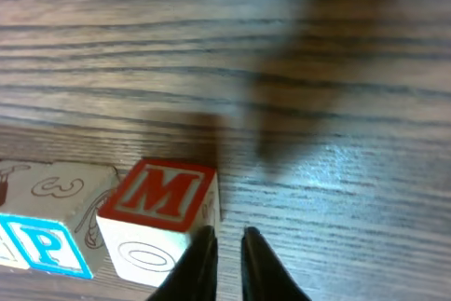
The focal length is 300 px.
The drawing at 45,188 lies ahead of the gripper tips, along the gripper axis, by 0.9 in.
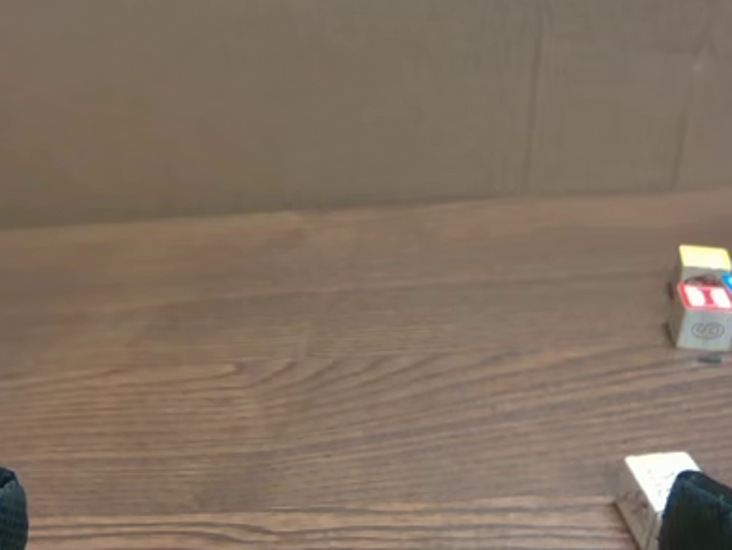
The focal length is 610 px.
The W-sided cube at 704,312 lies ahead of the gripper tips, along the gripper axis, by 10.1 in.
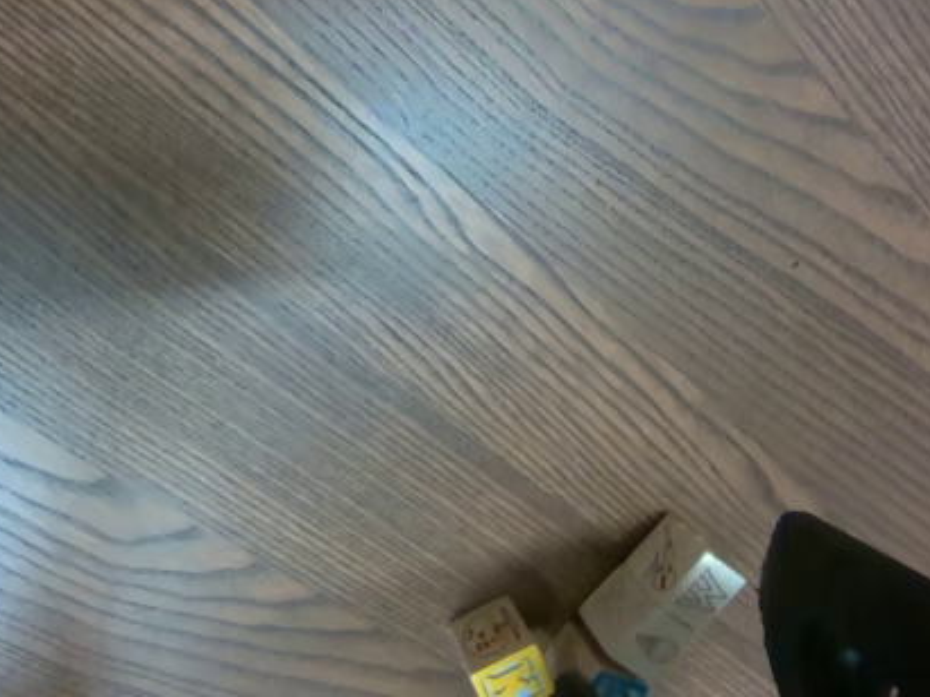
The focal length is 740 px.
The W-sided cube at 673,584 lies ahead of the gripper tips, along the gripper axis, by 5.8 in.
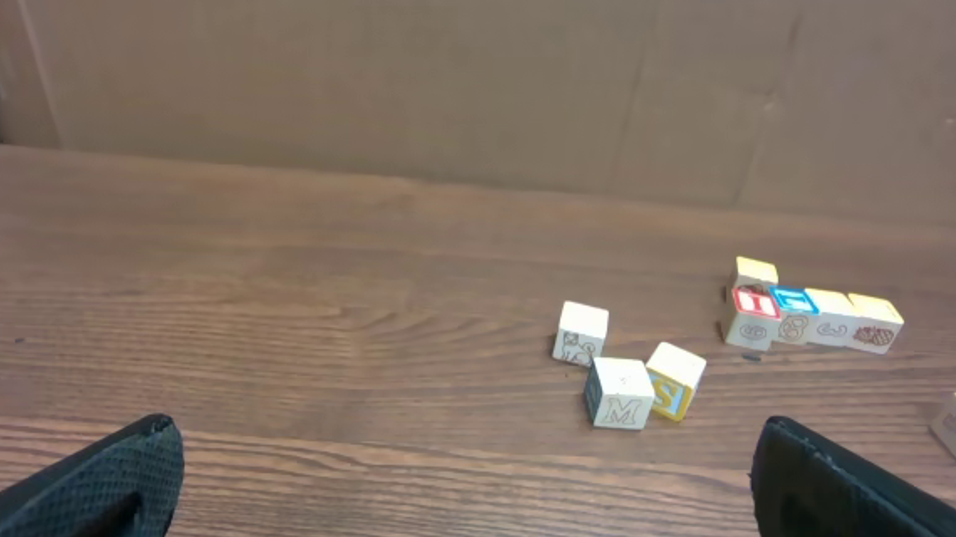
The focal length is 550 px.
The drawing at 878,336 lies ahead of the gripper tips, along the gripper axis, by 10.3 in.
